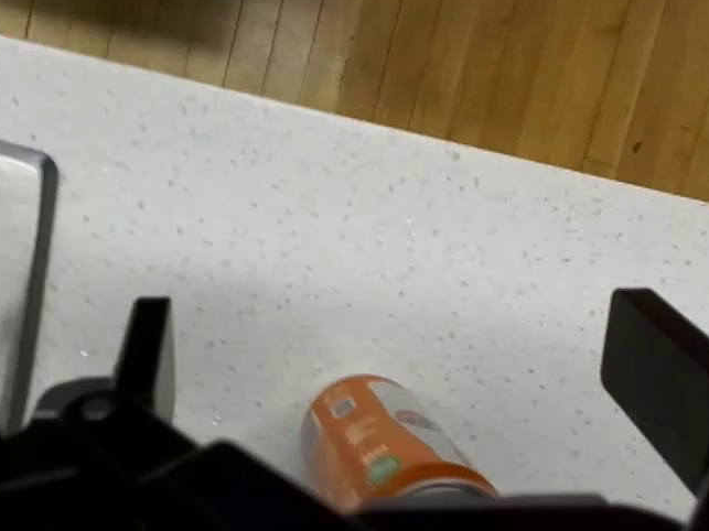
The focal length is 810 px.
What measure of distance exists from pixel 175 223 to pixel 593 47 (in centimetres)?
112.7

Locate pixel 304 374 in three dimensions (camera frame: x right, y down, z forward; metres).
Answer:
(-0.024, 0.051, 0.380)

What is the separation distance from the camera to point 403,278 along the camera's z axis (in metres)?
0.384

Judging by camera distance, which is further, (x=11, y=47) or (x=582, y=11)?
(x=582, y=11)

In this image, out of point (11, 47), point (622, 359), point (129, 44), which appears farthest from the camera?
point (129, 44)

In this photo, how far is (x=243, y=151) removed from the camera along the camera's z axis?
35.4cm

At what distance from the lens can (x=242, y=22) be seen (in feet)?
3.861

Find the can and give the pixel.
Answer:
(373, 440)

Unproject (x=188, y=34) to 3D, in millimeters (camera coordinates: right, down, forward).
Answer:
(-244, -340, 1159)

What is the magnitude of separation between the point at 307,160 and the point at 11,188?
129mm

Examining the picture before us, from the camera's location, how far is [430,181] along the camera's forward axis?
38.0 centimetres

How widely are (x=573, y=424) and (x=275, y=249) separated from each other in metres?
0.175

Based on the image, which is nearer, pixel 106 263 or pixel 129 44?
pixel 106 263

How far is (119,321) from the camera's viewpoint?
1.156ft

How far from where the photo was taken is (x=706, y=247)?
42.2 cm

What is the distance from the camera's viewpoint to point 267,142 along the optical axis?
35.7 centimetres

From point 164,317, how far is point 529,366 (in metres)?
0.292

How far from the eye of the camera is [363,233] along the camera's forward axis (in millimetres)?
375
